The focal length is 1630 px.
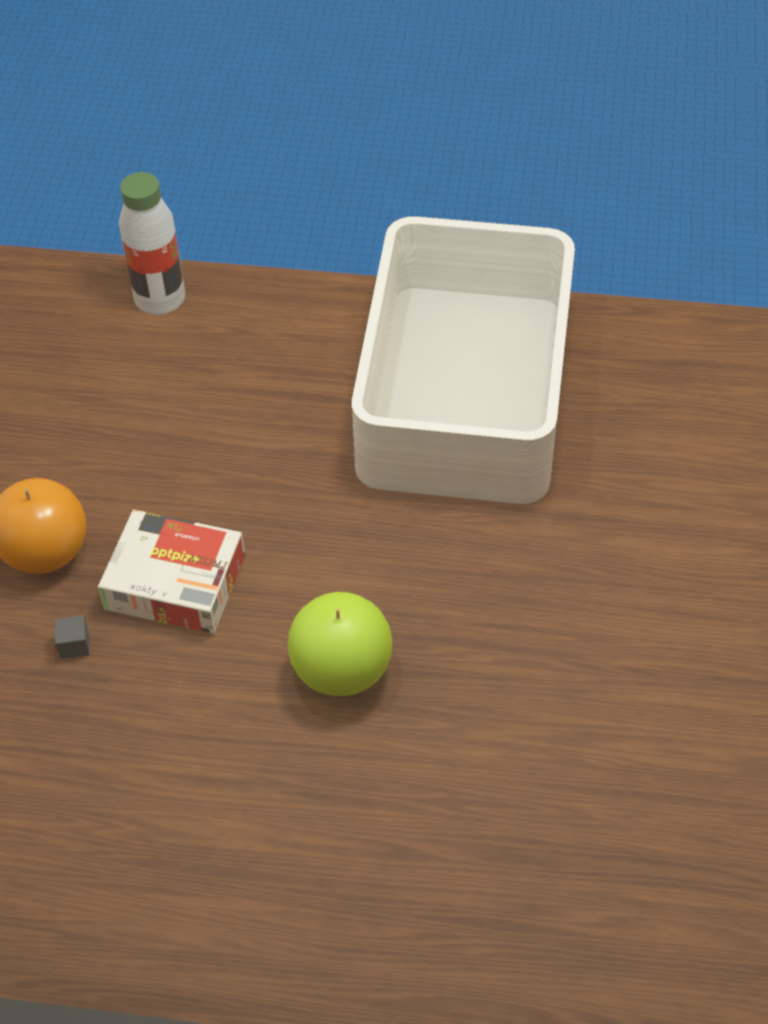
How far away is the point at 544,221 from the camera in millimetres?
2720

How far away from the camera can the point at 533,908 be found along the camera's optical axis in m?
1.031

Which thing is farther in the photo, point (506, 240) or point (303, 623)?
point (506, 240)

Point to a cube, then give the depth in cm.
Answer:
(72, 637), 113.4 cm

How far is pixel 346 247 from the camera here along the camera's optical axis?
2691 millimetres

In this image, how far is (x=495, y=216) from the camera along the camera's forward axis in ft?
8.955

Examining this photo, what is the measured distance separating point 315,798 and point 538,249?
0.488 metres

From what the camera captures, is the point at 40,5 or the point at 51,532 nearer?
the point at 51,532

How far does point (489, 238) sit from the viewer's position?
4.265 ft

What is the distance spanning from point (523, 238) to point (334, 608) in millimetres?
376

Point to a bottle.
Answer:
(150,245)

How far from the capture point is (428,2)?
10.120ft

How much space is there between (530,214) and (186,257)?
579 millimetres

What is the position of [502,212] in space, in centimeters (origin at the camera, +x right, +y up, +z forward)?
(19.9, 50.3, 273.5)

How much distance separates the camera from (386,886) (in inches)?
41.00

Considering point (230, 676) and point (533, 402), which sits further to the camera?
point (533, 402)

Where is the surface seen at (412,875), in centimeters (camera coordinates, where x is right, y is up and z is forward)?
(1.8, -23.4, 104.5)

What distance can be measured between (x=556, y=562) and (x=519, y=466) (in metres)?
0.075

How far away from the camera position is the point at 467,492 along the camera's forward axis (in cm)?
122.1
